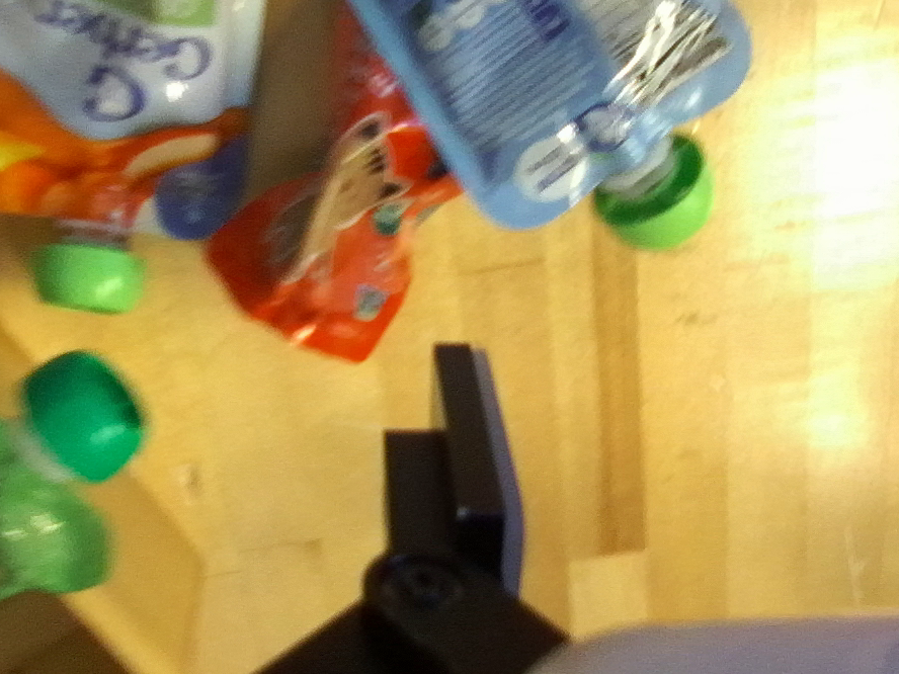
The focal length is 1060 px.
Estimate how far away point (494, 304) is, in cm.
33.5
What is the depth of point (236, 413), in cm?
34.4
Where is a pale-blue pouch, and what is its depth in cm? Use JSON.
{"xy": [556, 27], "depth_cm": 26.3}
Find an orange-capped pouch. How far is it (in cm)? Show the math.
Location: (313, 247)
Edges: (274, 327), (404, 98)
Apparent span = sqrt((404 - 274)^2 + (327 - 98)^2) = 263 px
Real span ≈ 6.9 cm
Distance = focal length * real span / apparent span = 1060 * 6.9 / 263 = 27.8 cm
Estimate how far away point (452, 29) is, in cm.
26.6
